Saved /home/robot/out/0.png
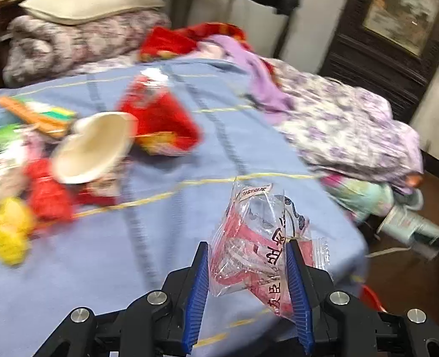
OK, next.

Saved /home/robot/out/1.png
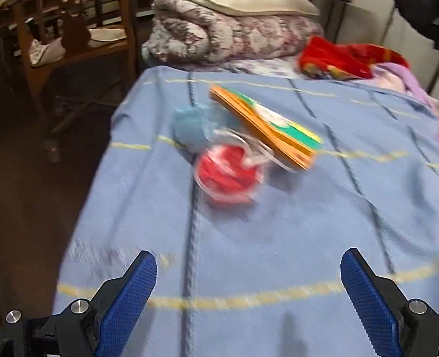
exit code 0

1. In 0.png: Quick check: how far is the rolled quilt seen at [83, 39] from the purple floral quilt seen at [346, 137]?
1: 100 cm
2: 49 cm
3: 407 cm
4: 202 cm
1
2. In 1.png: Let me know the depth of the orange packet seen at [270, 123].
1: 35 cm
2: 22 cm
2
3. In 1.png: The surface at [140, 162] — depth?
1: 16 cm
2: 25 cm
2
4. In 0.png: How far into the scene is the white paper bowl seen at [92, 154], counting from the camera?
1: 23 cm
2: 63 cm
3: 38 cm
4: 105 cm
1
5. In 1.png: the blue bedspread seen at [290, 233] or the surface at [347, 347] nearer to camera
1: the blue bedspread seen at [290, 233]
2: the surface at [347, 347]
2
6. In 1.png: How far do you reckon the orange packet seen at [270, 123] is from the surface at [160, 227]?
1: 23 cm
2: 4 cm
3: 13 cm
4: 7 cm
3
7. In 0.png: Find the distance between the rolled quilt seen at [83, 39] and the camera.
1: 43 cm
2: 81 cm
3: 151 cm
2
